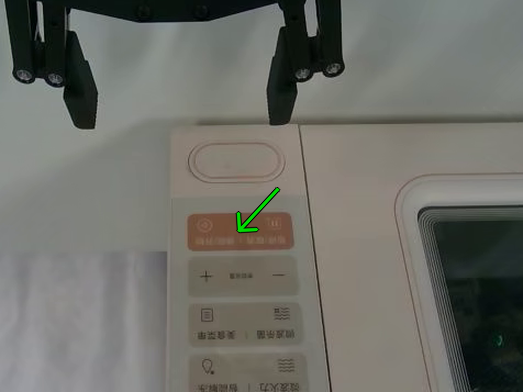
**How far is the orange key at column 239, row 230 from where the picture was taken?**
24cm.

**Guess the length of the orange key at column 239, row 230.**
6cm.

